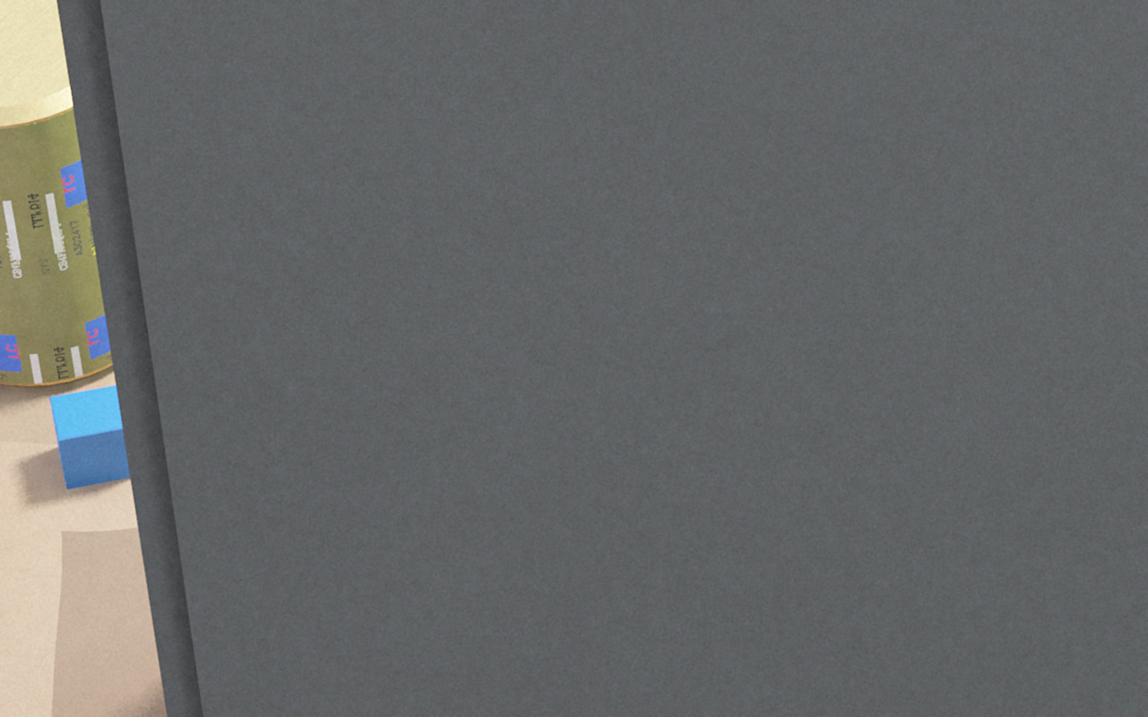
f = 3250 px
Estimate the real-world distance between the spot at (83, 103) and the block at (90, 436).
A. 0.302 metres
B. 0.610 metres
B.
Looking at this photo, what's the depth of the block at (90, 436)?
A. 0.988 metres
B. 0.500 metres
C. 0.355 metres
D. 0.703 metres
A.
Going by depth from the camera, is the spot at (58, 56) the nearer one relative to the spot at (83, 103)?
A. No
B. Yes
A.
Depth to the spot at (769, 272), please.
A. 0.219 metres
B. 0.114 metres
C. 0.804 metres
D. 0.419 metres
D.
